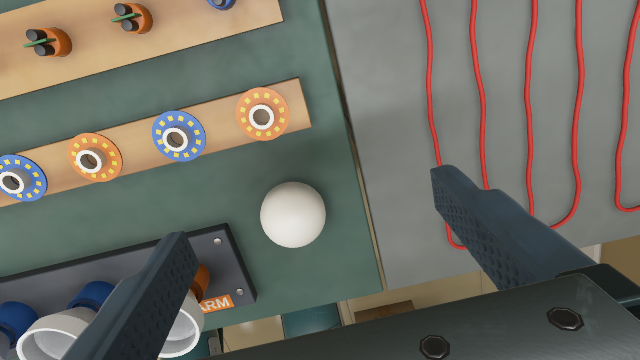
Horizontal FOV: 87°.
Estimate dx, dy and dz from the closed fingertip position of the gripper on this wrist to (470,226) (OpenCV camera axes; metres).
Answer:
(0.055, -0.002, -0.039)

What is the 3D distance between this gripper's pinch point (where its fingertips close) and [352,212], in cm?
17.1

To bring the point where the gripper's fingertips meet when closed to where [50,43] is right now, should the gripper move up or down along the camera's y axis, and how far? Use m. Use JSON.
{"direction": "up", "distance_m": 0.108}

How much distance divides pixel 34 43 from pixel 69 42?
0.073ft

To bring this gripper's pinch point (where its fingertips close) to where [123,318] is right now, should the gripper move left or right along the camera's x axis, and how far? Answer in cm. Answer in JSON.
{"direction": "left", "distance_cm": 5.5}

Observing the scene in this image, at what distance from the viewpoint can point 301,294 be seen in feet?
1.164

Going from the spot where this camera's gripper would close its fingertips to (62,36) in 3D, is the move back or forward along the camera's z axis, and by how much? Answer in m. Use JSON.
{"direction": "forward", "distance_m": 0.076}

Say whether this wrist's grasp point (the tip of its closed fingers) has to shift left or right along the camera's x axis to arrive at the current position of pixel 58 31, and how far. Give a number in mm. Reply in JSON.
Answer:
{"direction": "left", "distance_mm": 171}

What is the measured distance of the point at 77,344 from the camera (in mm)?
96

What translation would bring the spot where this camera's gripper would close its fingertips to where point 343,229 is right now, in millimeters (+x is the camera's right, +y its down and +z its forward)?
(27, 30, 174)

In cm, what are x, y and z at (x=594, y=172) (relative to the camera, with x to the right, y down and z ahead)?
(25.3, -0.7, 31.1)

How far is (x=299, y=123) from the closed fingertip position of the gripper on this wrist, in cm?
13.5

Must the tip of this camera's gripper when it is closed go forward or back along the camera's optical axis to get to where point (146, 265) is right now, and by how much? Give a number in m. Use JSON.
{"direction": "back", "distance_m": 0.023}

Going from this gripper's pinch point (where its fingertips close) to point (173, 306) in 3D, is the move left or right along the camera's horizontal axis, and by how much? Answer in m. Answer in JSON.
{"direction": "left", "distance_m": 0.051}

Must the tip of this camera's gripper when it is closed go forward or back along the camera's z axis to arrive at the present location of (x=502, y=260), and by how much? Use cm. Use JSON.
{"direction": "back", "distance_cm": 5.7}

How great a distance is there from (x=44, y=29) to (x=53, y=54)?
15mm

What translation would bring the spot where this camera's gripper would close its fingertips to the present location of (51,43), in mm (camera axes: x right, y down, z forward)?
(-173, -108, 72)

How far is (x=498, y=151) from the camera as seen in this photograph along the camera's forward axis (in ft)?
0.983

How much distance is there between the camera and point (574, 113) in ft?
0.939

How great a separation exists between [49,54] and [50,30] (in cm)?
1.6
